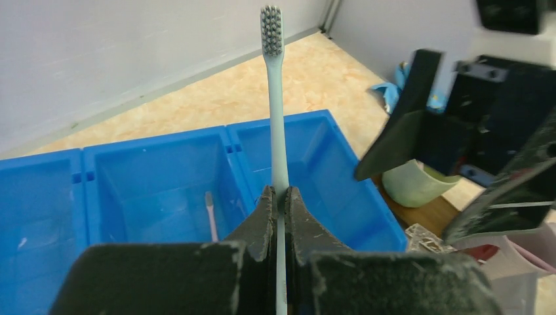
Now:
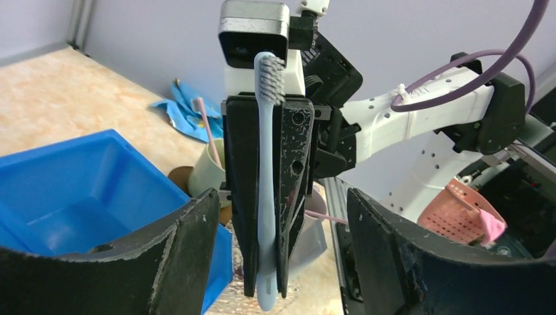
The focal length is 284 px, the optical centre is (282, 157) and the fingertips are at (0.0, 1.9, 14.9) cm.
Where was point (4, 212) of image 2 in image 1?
[244, 160]
